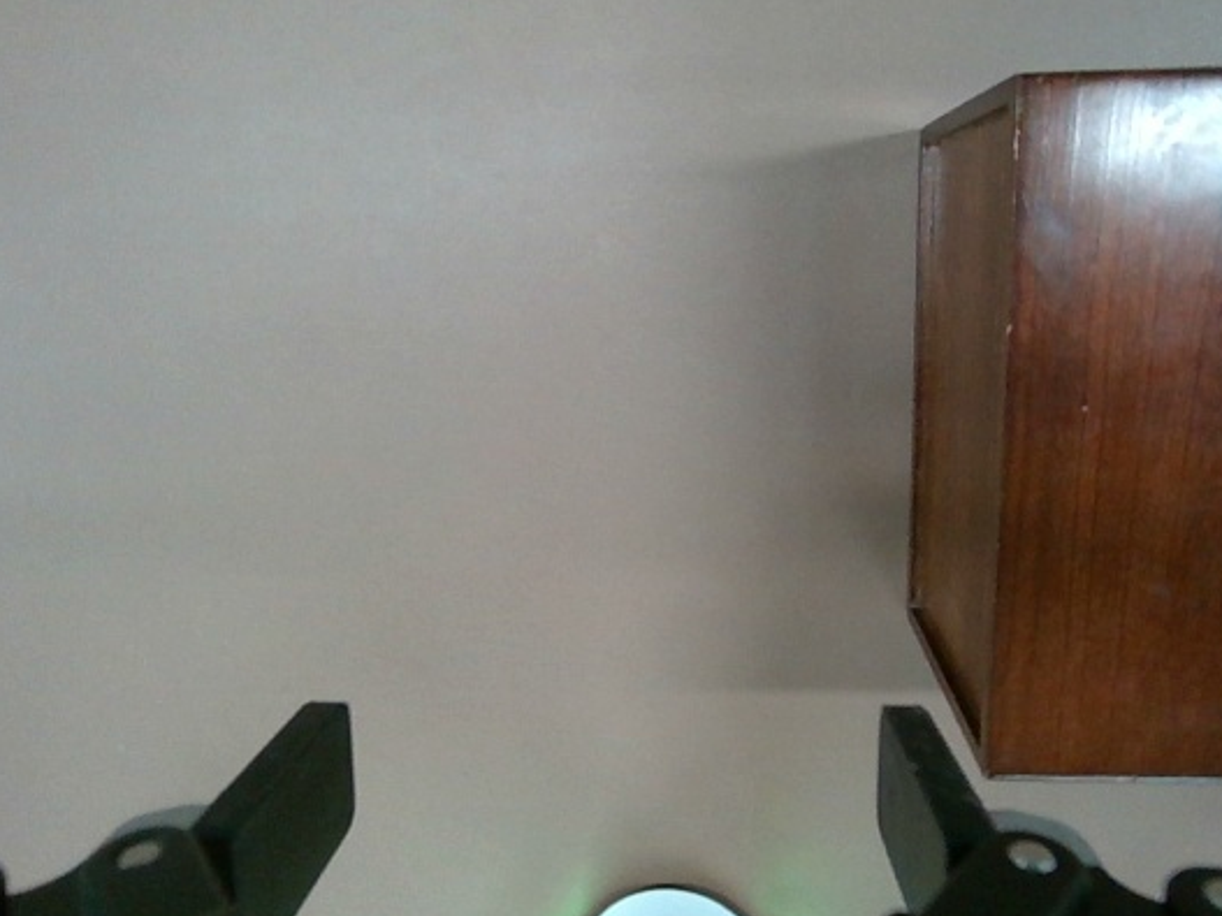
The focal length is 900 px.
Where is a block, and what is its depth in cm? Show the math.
Pixel: (1160, 495)
Opposite edges: (1158, 73), (1158, 773)
Span in pixels = 773 - 73 = 700 px
Physical span ≈ 33.7 cm
Depth = focal length * physical span / span in pixels = 900 * 33.7 / 700 = 43.3 cm
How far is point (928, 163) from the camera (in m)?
0.585
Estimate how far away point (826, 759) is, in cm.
69.3
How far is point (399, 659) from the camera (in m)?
0.701
